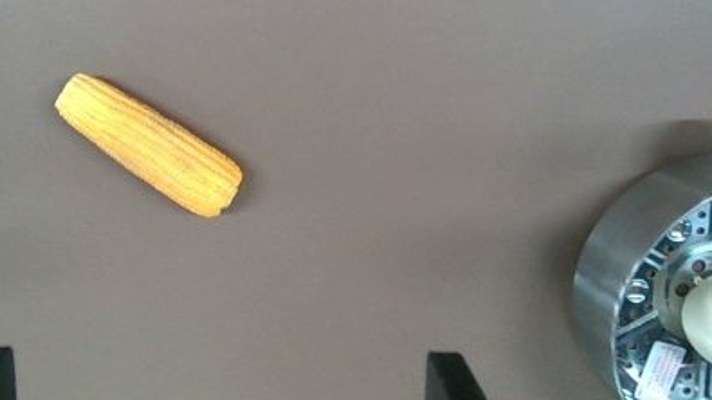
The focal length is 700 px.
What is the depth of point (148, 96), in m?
0.56
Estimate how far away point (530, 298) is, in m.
0.59
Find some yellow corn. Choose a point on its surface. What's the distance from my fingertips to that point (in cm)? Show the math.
Where the fingertips would meet: pixel (227, 368), depth ~ 16.4 cm
Yellow corn: pixel (127, 128), depth ~ 52.8 cm
Ahead = object depth - fingertip depth = 52.8 - 16.4 = 36.4 cm
Right of the fingertips ~ -9.9 cm
Down from the fingertips ~ -4.9 cm
Distance = sqrt(ahead**2 + right**2 + down**2) = sqrt(36.4**2 + (-9.9)**2 + (-4.9)**2) = 38.0 cm
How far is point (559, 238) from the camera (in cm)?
57.7
